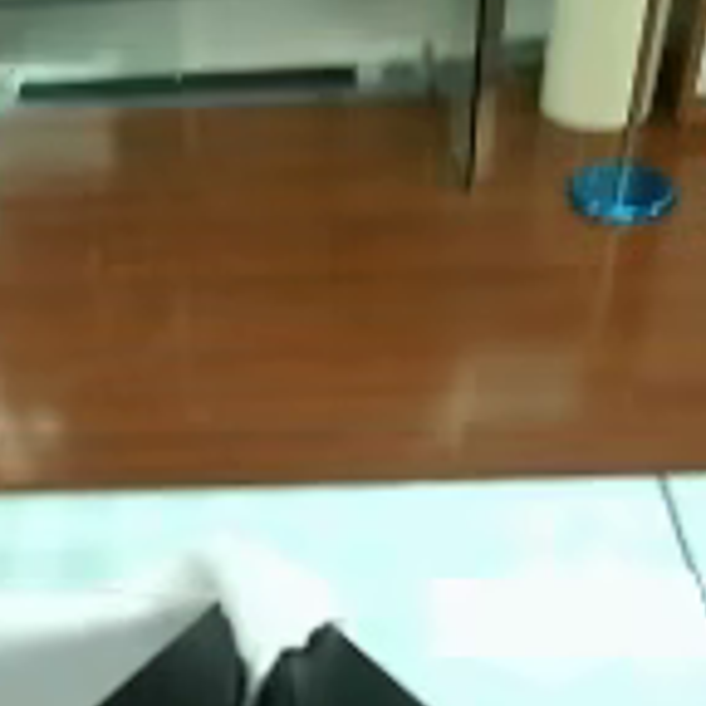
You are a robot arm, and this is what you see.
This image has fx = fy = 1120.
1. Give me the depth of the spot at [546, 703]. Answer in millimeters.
about 802 millimeters
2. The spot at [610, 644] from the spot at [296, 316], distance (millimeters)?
about 895 millimeters
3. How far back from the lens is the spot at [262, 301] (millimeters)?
about 1676 millimeters
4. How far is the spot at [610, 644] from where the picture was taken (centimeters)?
about 84.4 centimeters
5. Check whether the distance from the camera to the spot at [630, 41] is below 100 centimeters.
no
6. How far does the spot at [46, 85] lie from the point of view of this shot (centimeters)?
about 218.5 centimeters
